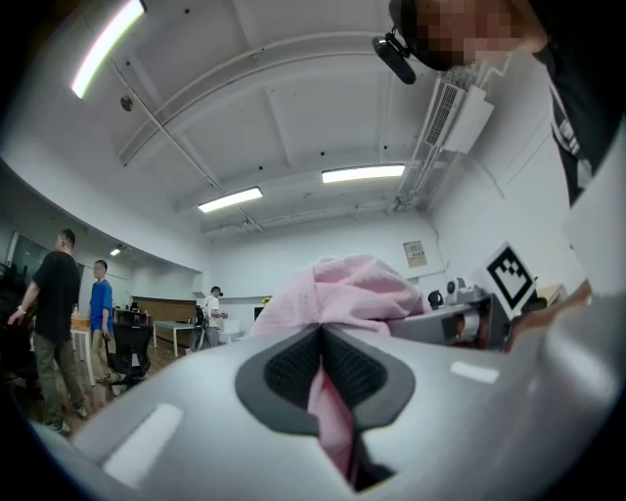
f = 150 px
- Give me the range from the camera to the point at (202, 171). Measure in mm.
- 1610 mm
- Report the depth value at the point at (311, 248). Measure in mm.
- 3075 mm
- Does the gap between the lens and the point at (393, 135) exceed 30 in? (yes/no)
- yes
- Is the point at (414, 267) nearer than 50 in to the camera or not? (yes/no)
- no
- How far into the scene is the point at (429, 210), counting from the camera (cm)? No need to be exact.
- 282 cm
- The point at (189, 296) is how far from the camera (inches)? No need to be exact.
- 125 in
